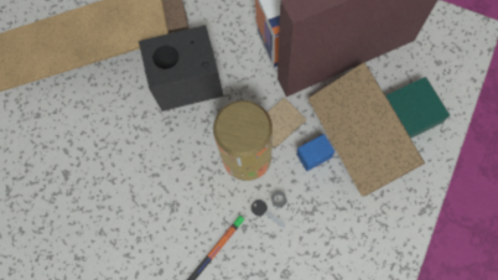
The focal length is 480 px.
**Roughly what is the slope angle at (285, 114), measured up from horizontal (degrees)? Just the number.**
0

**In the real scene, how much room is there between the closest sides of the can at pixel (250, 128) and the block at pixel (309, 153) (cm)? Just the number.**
3.3

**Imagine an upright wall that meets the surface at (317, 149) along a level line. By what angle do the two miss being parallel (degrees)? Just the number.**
90

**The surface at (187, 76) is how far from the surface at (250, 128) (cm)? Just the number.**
12.4

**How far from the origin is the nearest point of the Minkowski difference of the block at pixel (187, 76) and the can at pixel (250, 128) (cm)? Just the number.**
6.1

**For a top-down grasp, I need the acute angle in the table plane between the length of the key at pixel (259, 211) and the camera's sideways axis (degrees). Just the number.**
38

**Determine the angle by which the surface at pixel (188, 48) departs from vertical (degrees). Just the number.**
89

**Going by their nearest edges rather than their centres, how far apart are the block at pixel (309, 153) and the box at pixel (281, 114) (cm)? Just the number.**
2.5

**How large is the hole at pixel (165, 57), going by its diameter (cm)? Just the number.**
3.3

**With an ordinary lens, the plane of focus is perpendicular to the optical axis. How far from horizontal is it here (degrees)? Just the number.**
18

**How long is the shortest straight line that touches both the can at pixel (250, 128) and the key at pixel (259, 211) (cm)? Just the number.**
2.6

